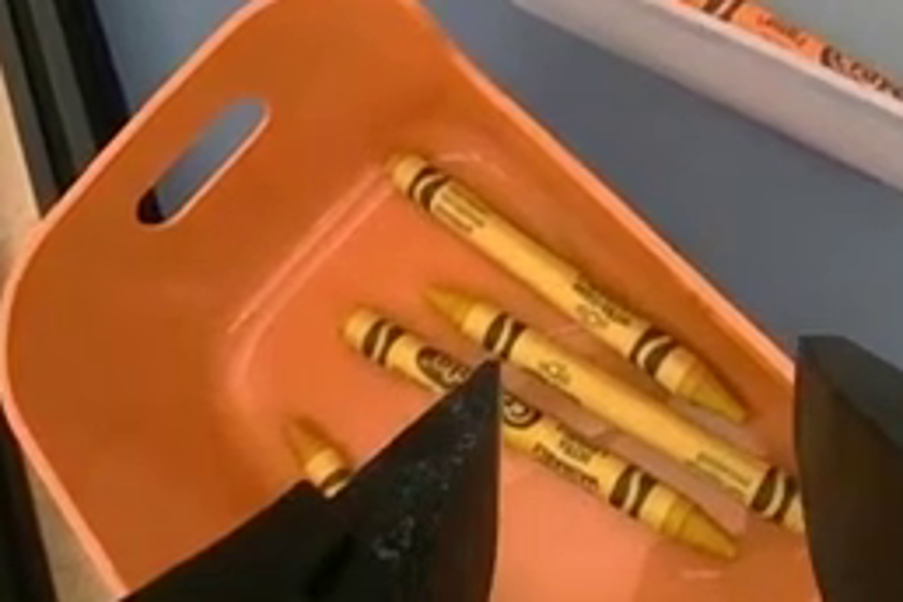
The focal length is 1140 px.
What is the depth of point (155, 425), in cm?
22.9
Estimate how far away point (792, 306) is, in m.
0.222
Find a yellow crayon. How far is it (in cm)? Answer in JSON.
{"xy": [439, 194], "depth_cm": 24.4}
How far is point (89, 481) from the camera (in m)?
0.204
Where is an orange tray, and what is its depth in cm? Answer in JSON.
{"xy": [173, 351], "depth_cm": 24.1}
